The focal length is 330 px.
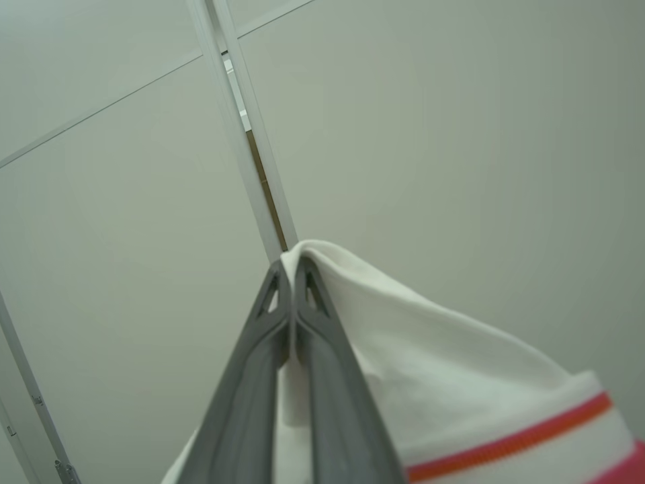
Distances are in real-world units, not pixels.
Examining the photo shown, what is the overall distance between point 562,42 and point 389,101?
0.733ft

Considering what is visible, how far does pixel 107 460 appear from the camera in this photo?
62.3 centimetres

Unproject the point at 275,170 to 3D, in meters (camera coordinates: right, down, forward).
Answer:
(-0.074, -0.111, 0.507)

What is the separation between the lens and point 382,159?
492 millimetres

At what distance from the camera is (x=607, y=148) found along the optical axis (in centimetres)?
46.5

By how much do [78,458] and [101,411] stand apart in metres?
0.147

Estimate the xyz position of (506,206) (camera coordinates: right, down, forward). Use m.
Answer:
(0.249, -0.049, 0.486)

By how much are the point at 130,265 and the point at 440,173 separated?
0.534 m

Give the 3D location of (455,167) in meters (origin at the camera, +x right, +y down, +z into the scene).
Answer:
(0.182, -0.104, 0.486)

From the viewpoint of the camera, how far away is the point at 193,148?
514 millimetres

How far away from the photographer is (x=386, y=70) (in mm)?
473

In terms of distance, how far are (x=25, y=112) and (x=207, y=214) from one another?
1.325 feet

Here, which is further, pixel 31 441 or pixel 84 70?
pixel 31 441

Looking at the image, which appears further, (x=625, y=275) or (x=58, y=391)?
(x=58, y=391)

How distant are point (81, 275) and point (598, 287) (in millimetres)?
831

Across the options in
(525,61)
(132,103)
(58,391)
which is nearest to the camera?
(525,61)

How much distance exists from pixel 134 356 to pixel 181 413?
5.43 inches

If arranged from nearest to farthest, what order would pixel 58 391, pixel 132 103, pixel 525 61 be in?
pixel 525 61
pixel 132 103
pixel 58 391

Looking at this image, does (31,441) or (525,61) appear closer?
(525,61)

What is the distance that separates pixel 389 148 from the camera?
48.9 centimetres

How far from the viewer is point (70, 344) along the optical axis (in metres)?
0.594

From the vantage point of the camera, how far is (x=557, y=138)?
1.533ft

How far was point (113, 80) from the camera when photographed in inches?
20.12
